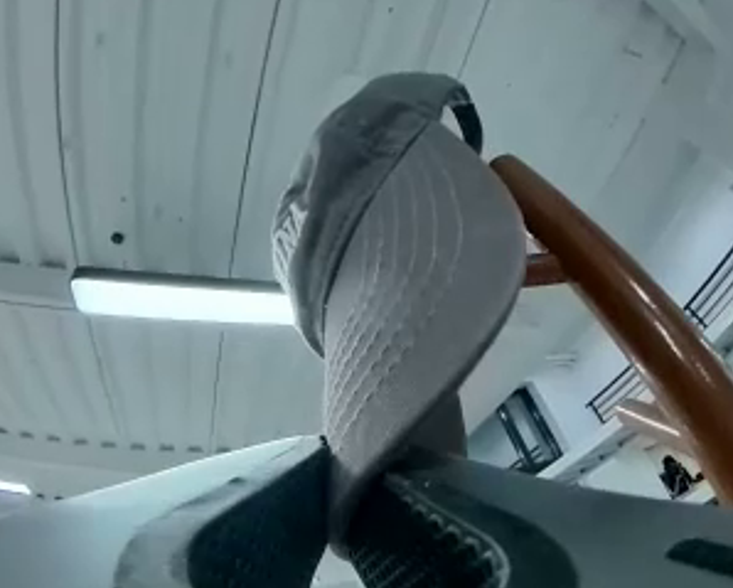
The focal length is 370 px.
Prompt: Can you tell how far pixel [232, 348] is from the camera? Answer in meters. Reply in plain English.
Response: The distance from the camera to pixel [232, 348] is 2.07 meters.

Prompt: Which would the camera see as farther away: pixel [603, 397] or pixel [397, 97]? Reply in plain English.
Response: Between pixel [603, 397] and pixel [397, 97], the one lying at greater depth is pixel [603, 397].

Prompt: Which of pixel [574, 50] and pixel [362, 47] is the camera farther from? Reply in plain English.
Response: Between pixel [362, 47] and pixel [574, 50], the one that lies farther from the camera is pixel [574, 50].

Prompt: Guess how far pixel [6, 234] is from the lens. Answer in meters. Reply in plain English.
Response: Relative to the camera, pixel [6, 234] sits at a depth of 1.21 meters.

Prompt: Estimate, in the real 3D scene, the distance from pixel [603, 397] to pixel [362, 47]. Answer in meters. Reply in plain English.
Response: The distance of pixel [603, 397] from pixel [362, 47] is about 6.95 meters.

Prompt: What is the distance between the camera and pixel [151, 72]? Answer in meters. Reply in plain English.
Response: Pixel [151, 72] sits 1.01 meters from the camera.

